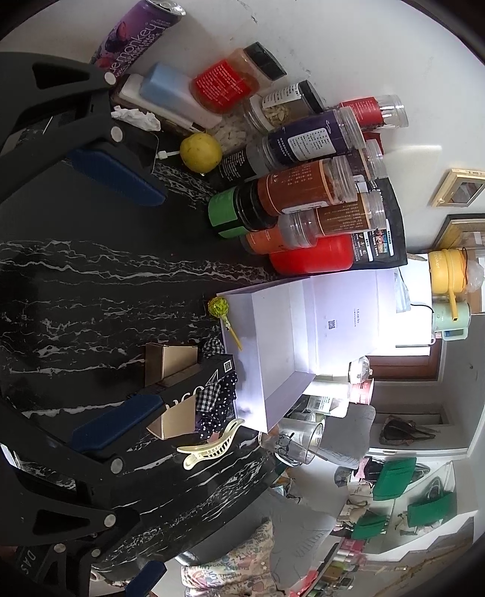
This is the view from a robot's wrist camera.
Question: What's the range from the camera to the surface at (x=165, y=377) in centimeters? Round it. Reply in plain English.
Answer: The camera is 20 cm from the surface at (x=165, y=377).

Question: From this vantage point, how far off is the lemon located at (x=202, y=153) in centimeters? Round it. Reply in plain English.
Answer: Estimated at 25 cm.

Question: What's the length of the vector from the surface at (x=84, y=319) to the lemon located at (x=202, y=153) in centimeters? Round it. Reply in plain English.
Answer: 23 cm or so.

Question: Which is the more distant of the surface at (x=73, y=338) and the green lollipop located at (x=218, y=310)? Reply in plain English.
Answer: Looks like the green lollipop located at (x=218, y=310).

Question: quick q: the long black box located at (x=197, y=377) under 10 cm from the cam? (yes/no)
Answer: No

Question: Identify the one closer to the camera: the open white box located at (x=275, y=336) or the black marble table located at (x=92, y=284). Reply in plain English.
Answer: The black marble table, I think.

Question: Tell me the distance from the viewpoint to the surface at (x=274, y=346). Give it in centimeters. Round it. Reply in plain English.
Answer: About 43 cm.

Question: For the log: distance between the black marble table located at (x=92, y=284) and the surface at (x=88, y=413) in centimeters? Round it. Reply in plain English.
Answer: They're about 13 cm apart.

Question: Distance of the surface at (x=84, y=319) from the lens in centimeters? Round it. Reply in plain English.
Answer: 18 cm.

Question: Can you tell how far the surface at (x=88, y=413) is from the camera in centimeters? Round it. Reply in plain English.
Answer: The camera is 17 cm from the surface at (x=88, y=413).

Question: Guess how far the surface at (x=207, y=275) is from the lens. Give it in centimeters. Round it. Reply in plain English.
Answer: Looks like 31 cm.

